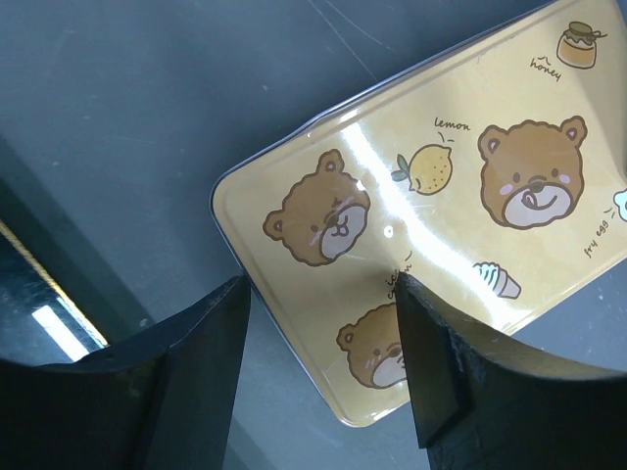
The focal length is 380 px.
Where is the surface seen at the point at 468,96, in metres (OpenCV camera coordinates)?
(0.058, -0.053, 0.146)

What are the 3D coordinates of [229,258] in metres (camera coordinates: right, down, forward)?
(-0.042, 0.011, 0.183)

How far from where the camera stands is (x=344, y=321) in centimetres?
14.4

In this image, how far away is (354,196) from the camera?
0.456 ft

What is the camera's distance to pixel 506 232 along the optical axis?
15.6 centimetres

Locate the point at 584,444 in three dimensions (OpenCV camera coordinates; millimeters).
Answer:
(32, 25, 46)

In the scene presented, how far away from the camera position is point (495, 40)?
0.478ft

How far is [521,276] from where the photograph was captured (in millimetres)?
159

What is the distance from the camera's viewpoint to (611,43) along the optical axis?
15.7 centimetres

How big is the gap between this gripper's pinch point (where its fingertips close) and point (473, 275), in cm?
6.2

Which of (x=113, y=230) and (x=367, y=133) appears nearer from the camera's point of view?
(x=367, y=133)

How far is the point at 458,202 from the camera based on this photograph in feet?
0.49

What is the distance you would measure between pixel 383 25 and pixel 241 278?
0.469ft

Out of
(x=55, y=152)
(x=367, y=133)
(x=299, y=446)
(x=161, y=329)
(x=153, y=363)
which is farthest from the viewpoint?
(x=299, y=446)

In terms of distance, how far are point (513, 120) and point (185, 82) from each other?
5.51 inches

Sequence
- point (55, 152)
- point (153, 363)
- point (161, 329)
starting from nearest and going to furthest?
point (153, 363)
point (161, 329)
point (55, 152)

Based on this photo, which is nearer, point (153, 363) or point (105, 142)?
point (153, 363)

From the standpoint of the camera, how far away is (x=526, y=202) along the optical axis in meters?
0.16

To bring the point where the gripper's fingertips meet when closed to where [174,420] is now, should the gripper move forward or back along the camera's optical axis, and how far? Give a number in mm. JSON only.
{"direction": "back", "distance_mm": 72}

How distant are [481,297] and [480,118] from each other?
0.233ft

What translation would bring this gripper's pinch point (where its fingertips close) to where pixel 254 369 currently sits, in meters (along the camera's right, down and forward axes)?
(-0.034, 0.049, 0.045)

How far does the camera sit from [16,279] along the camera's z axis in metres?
0.16

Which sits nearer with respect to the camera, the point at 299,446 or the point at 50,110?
the point at 50,110

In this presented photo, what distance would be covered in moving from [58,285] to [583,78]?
23.9 centimetres

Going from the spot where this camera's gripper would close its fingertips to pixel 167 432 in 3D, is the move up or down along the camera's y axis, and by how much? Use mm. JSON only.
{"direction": "down", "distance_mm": 19}

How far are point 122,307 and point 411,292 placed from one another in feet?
0.43
